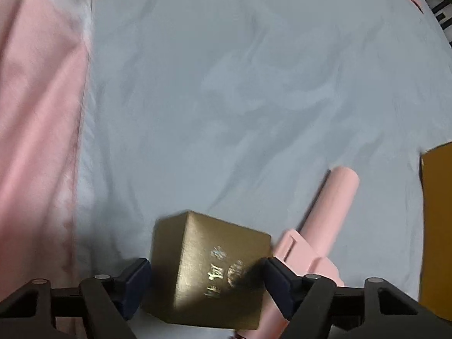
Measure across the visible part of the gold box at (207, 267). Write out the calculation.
Actual size ≈ 5.3 cm
Edge pixels: (198, 326), (216, 218)
Size in the image = √((216 − 198)² + (326 − 218)²) = 109 px
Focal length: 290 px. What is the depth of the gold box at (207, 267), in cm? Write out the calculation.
Distance = focal length × actual size / size in the image = 290 × 5.3 / 109 = 14.1 cm
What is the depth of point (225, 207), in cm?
19.5
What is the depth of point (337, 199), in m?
0.210
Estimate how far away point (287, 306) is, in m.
0.104
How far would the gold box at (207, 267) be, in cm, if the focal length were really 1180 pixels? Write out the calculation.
Distance = focal length × actual size / size in the image = 1180 × 5.3 / 109 = 57.4 cm
